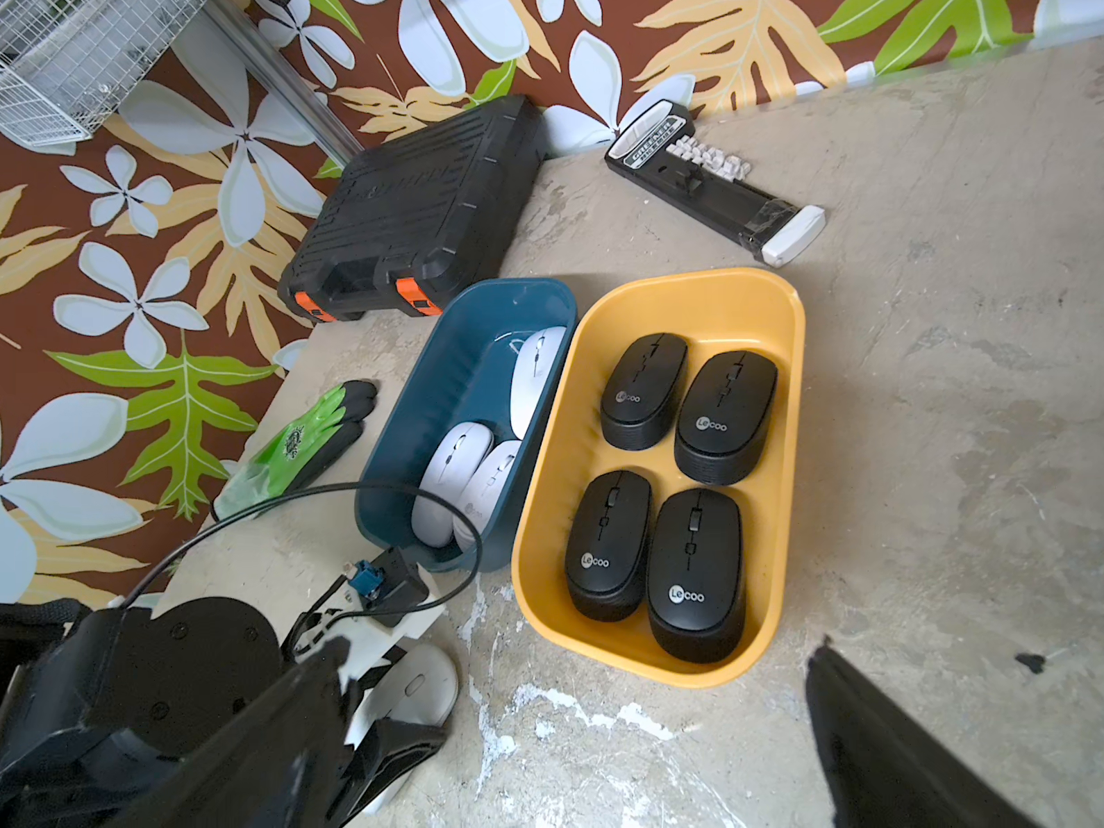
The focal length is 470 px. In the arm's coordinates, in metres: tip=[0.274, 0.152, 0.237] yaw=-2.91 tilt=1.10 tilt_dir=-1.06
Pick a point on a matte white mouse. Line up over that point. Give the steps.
Matte white mouse: at (536, 360)
Going straight down, the gripper lands at: (756, 713)
Offset right in the image ≈ -0.138 m
Offset up in the image ≈ 0.260 m
Image right, in the arm's axes = (cos(yaw), sin(yaw)) = (cos(-2.91), sin(-2.91)) = (-0.973, -0.230)
Image up, in the arm's axes = (-sin(yaw), cos(yaw)) = (0.230, -0.973)
Move = offset right × image right + offset up × image up = -0.138 × (-0.973, -0.230) + 0.260 × (0.230, -0.973) = (0.194, -0.221) m
Target = tip + move = (0.274, 0.152) + (0.194, -0.221) = (0.468, -0.069) m
Distance to move = √(0.194² + (-0.221)²) = 0.294 m
Lined up to begin with (within 0.02 m)? 0.294 ≥ 0.02, so no
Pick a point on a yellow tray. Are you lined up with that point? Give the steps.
Yellow tray: at (725, 308)
Going straight down, the gripper lands at: (756, 713)
Offset right in the image ≈ 0.033 m (as if seen from straight overhead; perspective puts the point's pixel left of the landing spot)
Offset up in the image ≈ 0.239 m
Image right, in the arm's axes = (cos(yaw), sin(yaw)) = (cos(-2.91), sin(-2.91)) = (-0.973, -0.230)
Image up, in the arm's axes = (-sin(yaw), cos(yaw)) = (0.230, -0.973)
Move = offset right × image right + offset up × image up = 0.033 × (-0.973, -0.230) + 0.239 × (0.230, -0.973) = (0.023, -0.240) m
Target = tip + move = (0.274, 0.152) + (0.023, -0.240) = (0.297, -0.088) m
Distance to move = √(0.023² + (-0.240)²) = 0.241 m
Lined up (within 0.02 m)? 0.241 ≥ 0.02, so no
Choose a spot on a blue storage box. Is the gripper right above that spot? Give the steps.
Blue storage box: at (457, 389)
Going straight down, the gripper lands at: (756, 713)
Offset right in the image ≈ -0.238 m
Offset up in the image ≈ 0.267 m
Image right, in the arm's axes = (cos(yaw), sin(yaw)) = (cos(-2.91), sin(-2.91)) = (-0.973, -0.230)
Image up, in the arm's axes = (-sin(yaw), cos(yaw)) = (0.230, -0.973)
Move = offset right × image right + offset up × image up = -0.238 × (-0.973, -0.230) + 0.267 × (0.230, -0.973) = (0.293, -0.205) m
Target = tip + move = (0.274, 0.152) + (0.293, -0.205) = (0.567, -0.053) m
Distance to move = √(0.293² + (-0.205)²) = 0.358 m
Lined up (within 0.02 m)? 0.358 ≥ 0.02, so no
